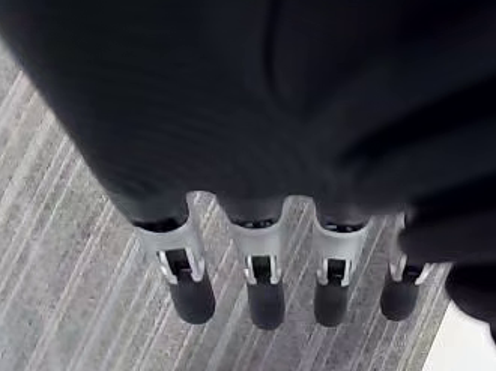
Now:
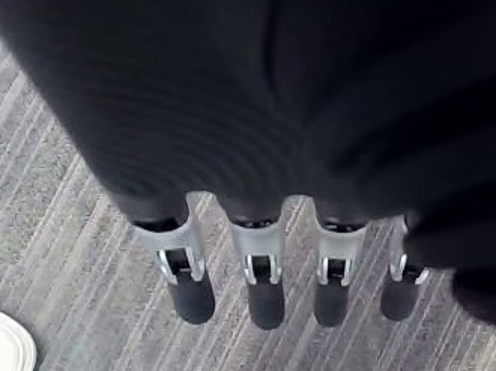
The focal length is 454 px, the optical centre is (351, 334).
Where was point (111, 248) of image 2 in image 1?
[22, 237]
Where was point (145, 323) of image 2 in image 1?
[60, 314]
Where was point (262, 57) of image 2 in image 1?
on the gripper
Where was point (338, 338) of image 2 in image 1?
hidden
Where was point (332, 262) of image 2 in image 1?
on the gripper
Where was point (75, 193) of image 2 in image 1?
out of view
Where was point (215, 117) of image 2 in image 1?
on the gripper
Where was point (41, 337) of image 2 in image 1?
out of view
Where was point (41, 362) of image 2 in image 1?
out of view
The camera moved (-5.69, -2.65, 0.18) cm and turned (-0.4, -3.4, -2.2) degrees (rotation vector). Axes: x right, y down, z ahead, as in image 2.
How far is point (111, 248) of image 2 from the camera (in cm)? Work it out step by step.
Same point in image 1: (22, 237)
Lens distortion: small
With the camera's turn undone = (22, 237) rotated by (0.4, 3.4, 2.2) degrees = (65, 226)
Shift in x = 65 - 111 = -46 px
Pixels from centre = 65 - 351 = -286 px
Depth = (focal length * move right - pixels from centre * move ahead) / shift = (454 * (-5.69) - (-286) * 0.18) / (-46) = (-2583.26 - (-51.48)) / (-46) = -2531.78 / (-46) = 55.0 cm
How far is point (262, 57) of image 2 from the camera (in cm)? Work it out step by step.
Same point in image 1: it moves with the camera, so can't triangulate
Depth: about 6.2 cm
